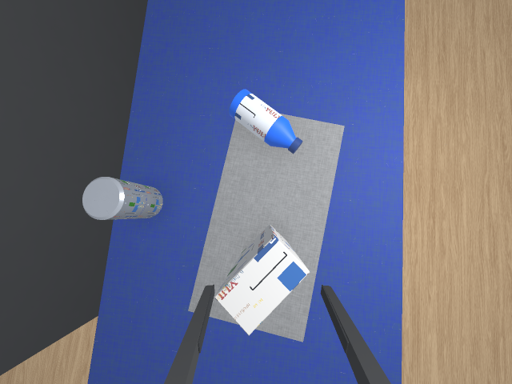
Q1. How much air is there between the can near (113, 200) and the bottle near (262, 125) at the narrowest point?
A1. 0.213 metres

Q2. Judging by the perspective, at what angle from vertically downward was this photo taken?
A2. 7 degrees

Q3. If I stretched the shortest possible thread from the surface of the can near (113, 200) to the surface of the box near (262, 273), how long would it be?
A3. 0.189 metres

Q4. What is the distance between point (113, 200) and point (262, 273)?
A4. 0.254 metres

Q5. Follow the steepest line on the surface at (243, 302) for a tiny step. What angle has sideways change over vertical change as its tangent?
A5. 90 degrees

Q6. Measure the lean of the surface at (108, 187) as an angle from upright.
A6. 90 degrees

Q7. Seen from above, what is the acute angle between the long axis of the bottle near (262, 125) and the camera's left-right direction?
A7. 39 degrees

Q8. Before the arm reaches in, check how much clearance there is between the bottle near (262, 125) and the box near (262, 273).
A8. 0.143 metres

